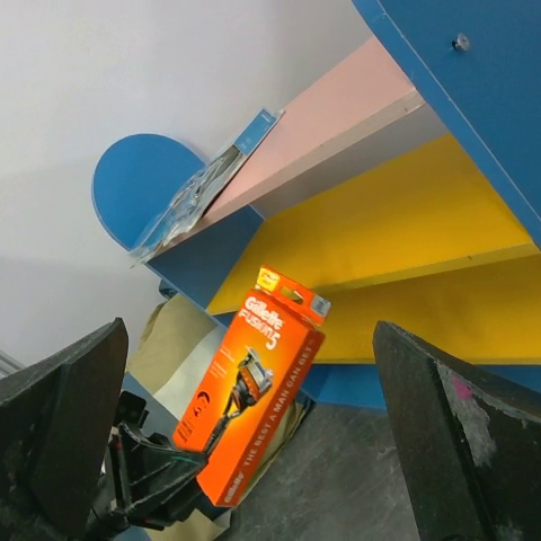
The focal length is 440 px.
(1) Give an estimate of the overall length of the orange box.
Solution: Around 20.2 cm long.
